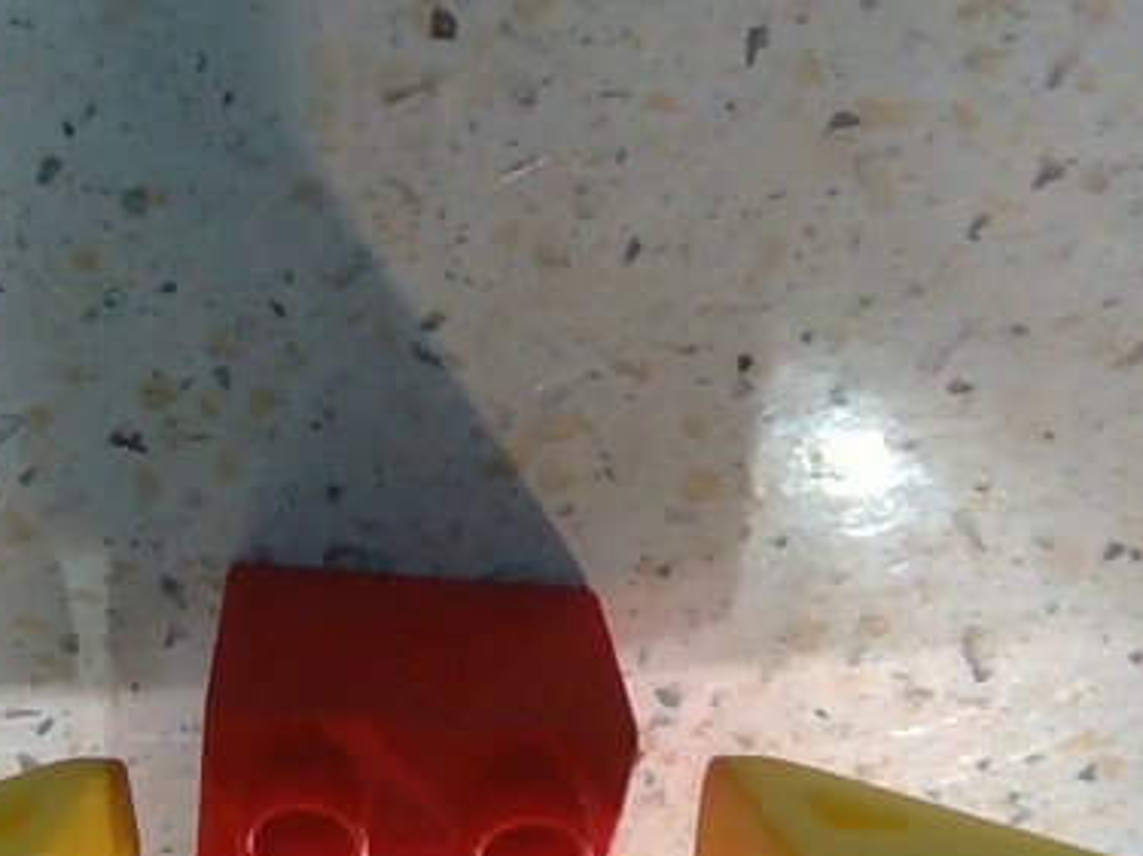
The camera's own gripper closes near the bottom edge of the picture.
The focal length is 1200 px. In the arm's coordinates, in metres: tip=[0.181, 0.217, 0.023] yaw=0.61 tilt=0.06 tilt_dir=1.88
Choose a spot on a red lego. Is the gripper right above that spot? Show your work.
Red lego: at (419, 738)
Where the gripper would land: (418, 820)
Offset right in the picture ≈ 0.000 m
Offset up in the picture ≈ 0.011 m
Picture right, in the arm's axes = (cos(yaw), sin(yaw)) = (cos(0.61), sin(0.61)) = (0.820, 0.573)
Picture up, in the arm's axes = (-sin(yaw), cos(yaw)) = (-0.573, 0.820)
Move = offset right · picture right + offset up · picture up = 0.000 · (0.820, 0.573) + 0.011 · (-0.573, 0.820) = (-0.006, 0.009) m
Target = tip + move = (0.181, 0.217) + (-0.006, 0.009) = (0.175, 0.226) m
Distance to move = √((-0.006)² + 0.009²) = 0.011 m
Lined up (within 0.02 m)? 0.011 < 0.02, so yes
